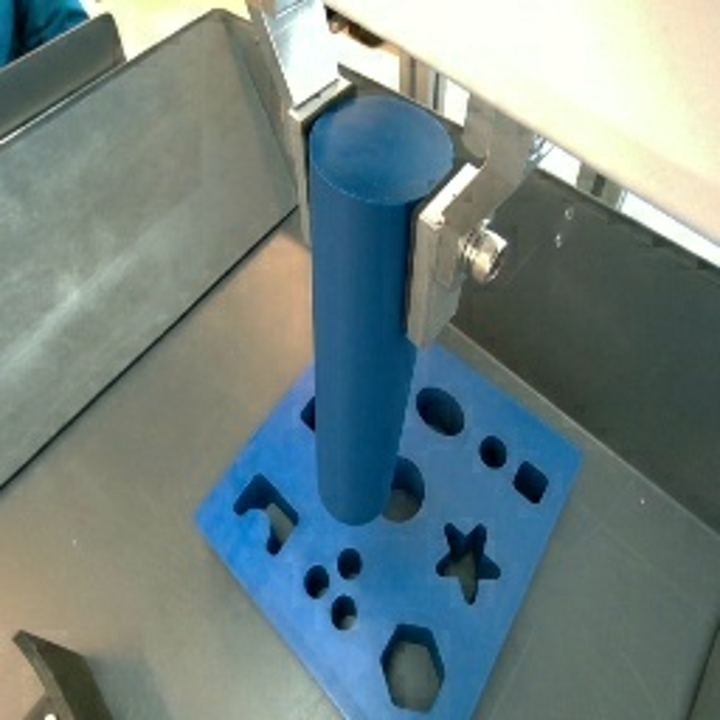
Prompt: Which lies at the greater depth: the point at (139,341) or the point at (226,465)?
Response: The point at (139,341).

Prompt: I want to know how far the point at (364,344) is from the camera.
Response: 5.6 inches.

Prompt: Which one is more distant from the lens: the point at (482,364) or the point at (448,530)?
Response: The point at (482,364).

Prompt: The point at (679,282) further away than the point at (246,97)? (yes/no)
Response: No.

